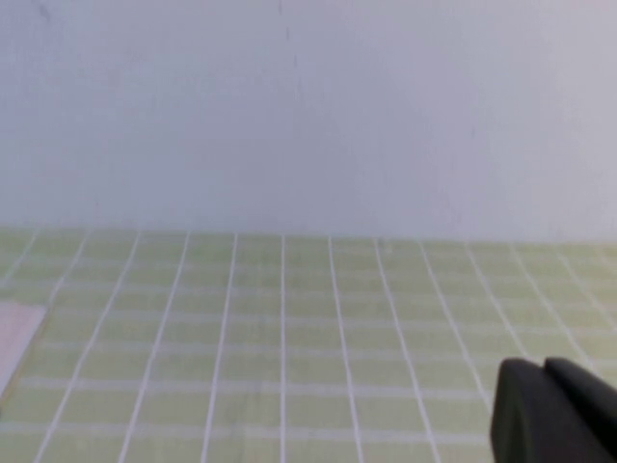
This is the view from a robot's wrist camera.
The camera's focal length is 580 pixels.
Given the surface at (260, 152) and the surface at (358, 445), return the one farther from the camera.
surface at (260, 152)

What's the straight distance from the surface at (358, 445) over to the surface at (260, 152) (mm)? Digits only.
274

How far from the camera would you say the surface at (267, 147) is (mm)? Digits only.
510

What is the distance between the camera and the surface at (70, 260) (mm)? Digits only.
434

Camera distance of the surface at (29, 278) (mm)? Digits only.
413

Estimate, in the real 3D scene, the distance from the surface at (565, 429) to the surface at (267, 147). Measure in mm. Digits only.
443

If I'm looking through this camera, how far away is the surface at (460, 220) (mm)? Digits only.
555

